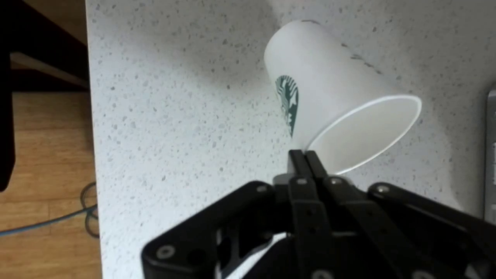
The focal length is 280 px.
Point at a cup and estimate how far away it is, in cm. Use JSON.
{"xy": [329, 85], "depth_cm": 15.7}
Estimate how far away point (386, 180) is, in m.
0.276
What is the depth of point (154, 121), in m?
0.248
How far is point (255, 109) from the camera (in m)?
0.259
